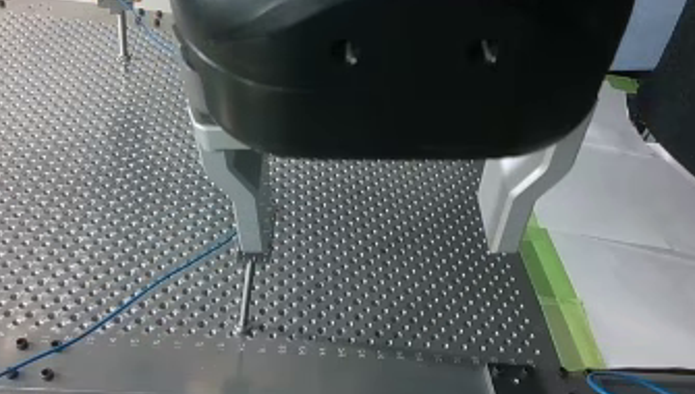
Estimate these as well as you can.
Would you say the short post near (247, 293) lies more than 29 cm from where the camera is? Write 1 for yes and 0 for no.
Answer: 1
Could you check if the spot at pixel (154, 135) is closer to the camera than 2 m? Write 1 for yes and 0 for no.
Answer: 1
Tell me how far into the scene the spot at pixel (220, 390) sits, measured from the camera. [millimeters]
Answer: 570 mm
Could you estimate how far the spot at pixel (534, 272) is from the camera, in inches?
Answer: 29.9 in
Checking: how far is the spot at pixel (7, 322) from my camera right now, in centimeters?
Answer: 58.0 cm
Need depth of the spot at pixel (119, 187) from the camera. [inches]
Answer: 29.1 in
